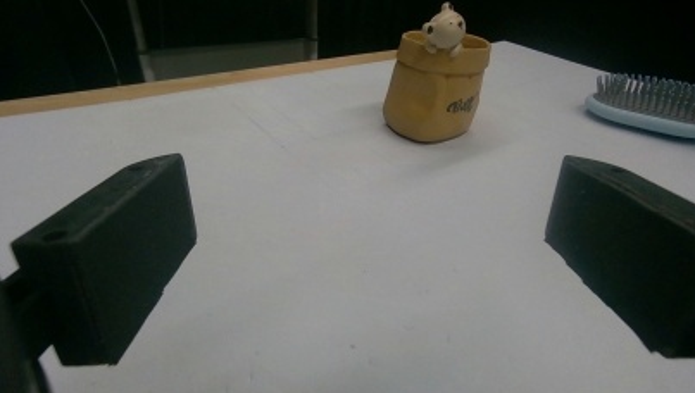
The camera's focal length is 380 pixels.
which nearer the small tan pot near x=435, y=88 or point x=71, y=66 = small tan pot near x=435, y=88
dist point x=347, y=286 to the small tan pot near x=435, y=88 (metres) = 0.181
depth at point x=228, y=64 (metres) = 1.697
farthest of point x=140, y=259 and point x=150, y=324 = point x=150, y=324
